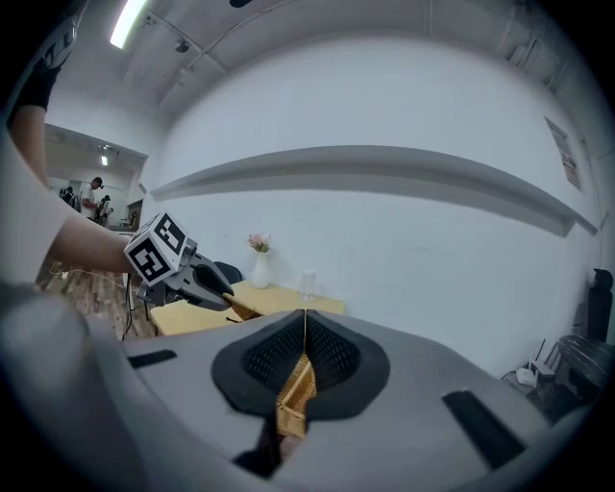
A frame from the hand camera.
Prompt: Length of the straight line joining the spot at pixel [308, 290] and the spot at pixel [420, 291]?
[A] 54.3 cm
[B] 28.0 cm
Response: A

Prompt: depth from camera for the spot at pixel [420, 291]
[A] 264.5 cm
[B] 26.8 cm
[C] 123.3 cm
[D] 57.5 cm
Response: D

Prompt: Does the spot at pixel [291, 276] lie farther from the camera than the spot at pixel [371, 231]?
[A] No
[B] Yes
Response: B

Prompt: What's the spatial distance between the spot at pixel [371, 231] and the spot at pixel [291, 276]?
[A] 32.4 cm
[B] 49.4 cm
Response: B

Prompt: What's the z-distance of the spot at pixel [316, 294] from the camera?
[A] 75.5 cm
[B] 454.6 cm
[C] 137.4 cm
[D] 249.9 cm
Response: A

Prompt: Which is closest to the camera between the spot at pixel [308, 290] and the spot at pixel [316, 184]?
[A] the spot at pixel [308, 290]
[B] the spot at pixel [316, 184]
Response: A

